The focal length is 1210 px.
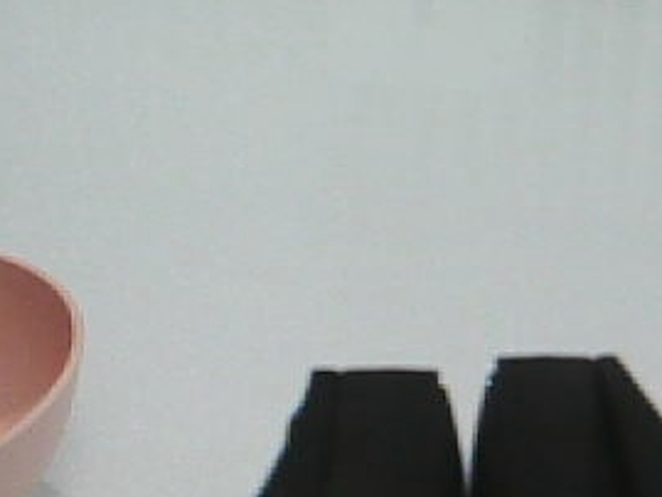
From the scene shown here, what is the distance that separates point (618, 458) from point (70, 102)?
0.613 metres

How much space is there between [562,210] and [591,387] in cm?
47.0

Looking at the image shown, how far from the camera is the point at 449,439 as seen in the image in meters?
0.109

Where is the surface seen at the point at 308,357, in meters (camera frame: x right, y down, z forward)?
(-0.008, 0.041, 0.467)

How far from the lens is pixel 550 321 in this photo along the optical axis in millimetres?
491

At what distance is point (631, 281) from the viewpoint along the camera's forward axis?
0.518 metres

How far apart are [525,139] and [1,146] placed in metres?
0.271

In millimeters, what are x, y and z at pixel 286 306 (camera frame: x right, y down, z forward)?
(-18, 23, 499)

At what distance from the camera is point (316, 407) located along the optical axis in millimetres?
114

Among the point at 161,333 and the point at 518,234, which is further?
the point at 518,234

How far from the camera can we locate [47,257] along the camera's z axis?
534 mm

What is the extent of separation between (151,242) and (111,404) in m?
0.119

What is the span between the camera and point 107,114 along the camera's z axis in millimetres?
666

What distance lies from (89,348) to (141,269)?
0.061 m

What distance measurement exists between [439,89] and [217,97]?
129mm

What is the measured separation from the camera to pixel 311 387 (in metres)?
0.118

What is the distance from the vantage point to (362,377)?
119 millimetres

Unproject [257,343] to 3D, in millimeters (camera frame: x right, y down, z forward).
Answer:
(-28, 36, 475)

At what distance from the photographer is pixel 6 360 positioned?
1.358 ft
